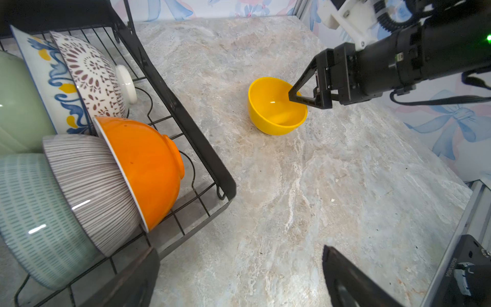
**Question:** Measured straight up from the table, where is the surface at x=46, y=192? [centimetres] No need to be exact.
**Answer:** 11

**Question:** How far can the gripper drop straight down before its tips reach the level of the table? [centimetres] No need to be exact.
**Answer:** 14

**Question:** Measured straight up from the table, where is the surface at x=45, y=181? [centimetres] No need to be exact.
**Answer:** 11

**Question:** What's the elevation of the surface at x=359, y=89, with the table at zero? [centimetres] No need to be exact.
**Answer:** 13

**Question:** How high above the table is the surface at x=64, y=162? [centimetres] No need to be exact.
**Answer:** 11

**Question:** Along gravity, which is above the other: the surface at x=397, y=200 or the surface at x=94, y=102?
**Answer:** surface at x=94, y=102

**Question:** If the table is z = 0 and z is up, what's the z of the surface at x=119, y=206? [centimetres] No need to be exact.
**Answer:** 9

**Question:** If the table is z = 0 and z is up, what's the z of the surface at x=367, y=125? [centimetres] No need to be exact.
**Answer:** 0

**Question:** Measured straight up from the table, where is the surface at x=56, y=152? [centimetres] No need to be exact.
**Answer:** 11

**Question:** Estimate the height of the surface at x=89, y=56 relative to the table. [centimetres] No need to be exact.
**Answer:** 11

